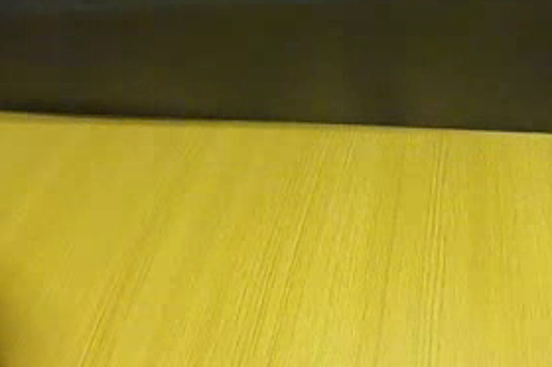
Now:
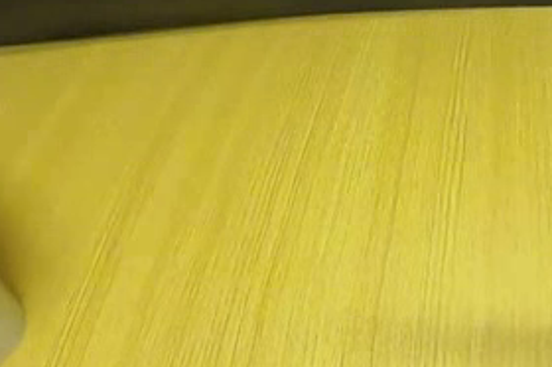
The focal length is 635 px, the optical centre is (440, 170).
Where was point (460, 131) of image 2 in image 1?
[439, 245]
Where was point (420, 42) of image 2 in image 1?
[399, 154]
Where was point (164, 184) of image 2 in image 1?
[154, 275]
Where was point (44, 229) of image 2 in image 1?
[30, 308]
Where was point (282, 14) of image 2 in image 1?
[268, 115]
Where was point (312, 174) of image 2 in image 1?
[301, 278]
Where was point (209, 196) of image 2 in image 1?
[201, 292]
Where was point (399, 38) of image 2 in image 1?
[379, 149]
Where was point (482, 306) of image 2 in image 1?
out of view
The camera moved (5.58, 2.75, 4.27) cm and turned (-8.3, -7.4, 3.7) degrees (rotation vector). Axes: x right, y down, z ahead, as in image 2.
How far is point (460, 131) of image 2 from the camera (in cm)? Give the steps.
Same point in image 1: (439, 245)
Lens distortion: too large to triangulate
Estimated depth ~ 50.2 cm
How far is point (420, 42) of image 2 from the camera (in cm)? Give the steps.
Same point in image 1: (399, 154)
Lens distortion: too large to triangulate
Estimated depth ~ 59.0 cm
